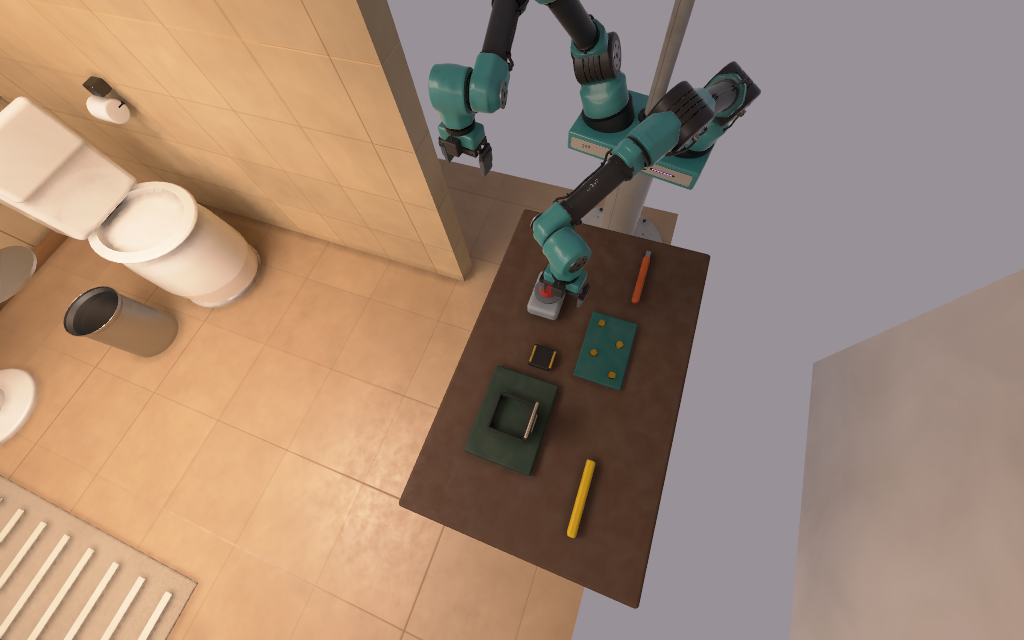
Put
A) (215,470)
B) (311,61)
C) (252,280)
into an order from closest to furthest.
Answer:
1. (311,61)
2. (215,470)
3. (252,280)

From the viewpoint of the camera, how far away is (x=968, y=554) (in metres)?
0.949

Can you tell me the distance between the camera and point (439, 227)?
1693 mm

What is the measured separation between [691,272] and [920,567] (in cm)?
100.1

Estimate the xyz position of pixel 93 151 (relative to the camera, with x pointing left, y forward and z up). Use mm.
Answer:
(1841, 1706, 741)

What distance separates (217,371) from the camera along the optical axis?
2.029 m

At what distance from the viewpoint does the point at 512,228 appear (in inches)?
88.40

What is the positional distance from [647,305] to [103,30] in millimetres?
2000

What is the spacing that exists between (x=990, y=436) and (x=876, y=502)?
40.1 cm

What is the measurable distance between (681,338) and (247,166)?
6.605 feet

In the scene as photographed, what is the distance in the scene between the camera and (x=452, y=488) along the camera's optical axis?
963mm

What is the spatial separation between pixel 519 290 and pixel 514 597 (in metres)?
1.260

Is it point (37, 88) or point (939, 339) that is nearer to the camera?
point (939, 339)

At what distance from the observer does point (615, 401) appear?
3.336ft

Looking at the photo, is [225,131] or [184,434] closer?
[225,131]

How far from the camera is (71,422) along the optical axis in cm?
197.8

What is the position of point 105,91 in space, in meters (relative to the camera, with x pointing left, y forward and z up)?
(1.665, 1.588, 0.936)

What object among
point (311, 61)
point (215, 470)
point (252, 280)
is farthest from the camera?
point (252, 280)

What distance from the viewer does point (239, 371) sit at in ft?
6.628

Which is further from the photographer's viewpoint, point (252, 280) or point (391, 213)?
point (252, 280)

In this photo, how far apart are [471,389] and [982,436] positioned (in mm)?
1329

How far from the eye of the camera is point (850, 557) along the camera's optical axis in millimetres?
1285

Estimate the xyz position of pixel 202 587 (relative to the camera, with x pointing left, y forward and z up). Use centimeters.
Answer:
(131.3, 164.5, -113.5)
